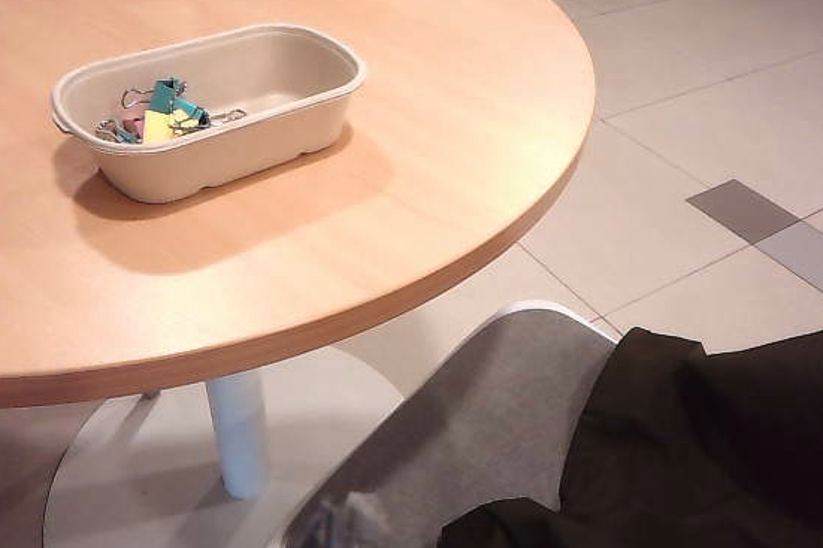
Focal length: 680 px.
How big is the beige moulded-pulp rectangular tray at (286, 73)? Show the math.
Physical size ≈ 17.1 cm
Edges: (84, 142), (363, 78)
Size in the image = √((363 − 84)² + (142 − 78)²) = 286 px
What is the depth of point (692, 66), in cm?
251.1
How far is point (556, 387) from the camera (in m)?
0.682
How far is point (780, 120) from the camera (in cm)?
224.3
